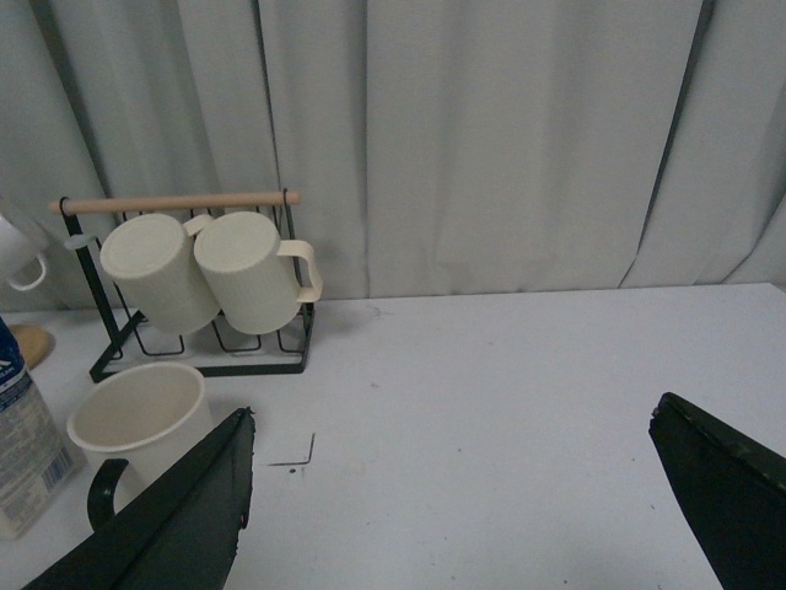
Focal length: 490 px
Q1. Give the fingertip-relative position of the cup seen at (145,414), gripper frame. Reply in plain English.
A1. Should be 218 millimetres left, 218 millimetres down and 230 millimetres forward.

